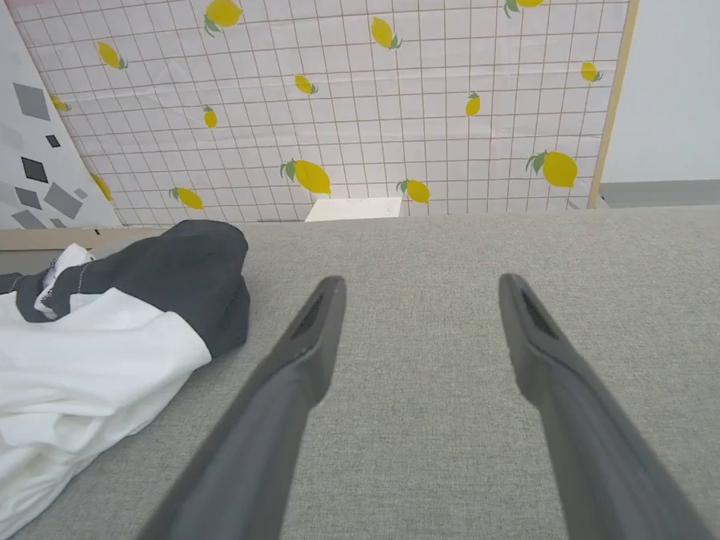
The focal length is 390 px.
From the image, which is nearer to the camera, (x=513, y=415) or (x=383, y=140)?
(x=513, y=415)

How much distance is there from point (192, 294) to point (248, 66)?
2.267ft

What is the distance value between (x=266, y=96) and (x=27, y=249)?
0.917 metres

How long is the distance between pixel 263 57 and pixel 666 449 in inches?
34.25

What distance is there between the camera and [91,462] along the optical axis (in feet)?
0.838

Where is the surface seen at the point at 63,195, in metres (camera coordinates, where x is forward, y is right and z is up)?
(1.079, -0.763, 0.194)

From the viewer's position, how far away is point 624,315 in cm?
26.9

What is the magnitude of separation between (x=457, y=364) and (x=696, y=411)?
143 millimetres

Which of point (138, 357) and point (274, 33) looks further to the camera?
point (274, 33)

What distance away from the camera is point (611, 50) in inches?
25.95

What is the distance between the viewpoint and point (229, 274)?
0.292 metres

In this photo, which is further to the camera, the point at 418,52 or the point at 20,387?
the point at 418,52

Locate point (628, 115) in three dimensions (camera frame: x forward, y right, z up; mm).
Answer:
(870, 654, 380)

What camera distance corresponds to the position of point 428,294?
1.048 feet

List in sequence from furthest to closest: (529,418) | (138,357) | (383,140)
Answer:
(383,140) > (138,357) > (529,418)

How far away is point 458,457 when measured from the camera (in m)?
0.213

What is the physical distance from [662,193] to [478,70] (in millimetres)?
667

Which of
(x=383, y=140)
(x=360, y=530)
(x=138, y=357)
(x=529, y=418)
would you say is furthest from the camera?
(x=383, y=140)

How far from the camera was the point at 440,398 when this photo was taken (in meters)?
0.243

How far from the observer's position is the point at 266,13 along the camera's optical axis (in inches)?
29.09

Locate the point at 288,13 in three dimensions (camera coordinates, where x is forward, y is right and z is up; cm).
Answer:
(73.3, -13.3, 48.0)

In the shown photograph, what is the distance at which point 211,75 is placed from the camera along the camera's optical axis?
2.727 ft

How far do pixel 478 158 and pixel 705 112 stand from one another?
23.28 inches
